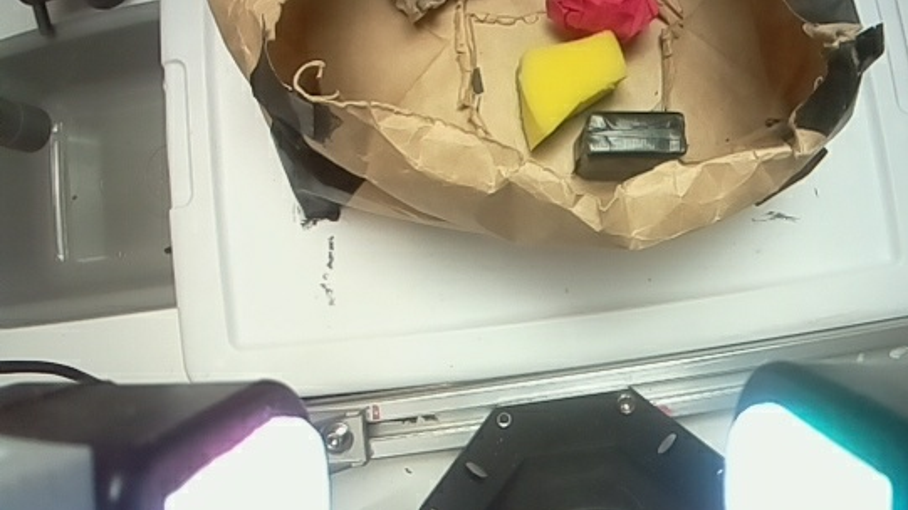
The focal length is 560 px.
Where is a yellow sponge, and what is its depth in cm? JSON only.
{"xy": [564, 88], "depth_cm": 27.2}
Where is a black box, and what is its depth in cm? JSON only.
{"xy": [631, 141], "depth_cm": 25.8}
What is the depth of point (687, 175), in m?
0.189
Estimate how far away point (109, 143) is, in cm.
30.6
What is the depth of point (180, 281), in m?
0.291
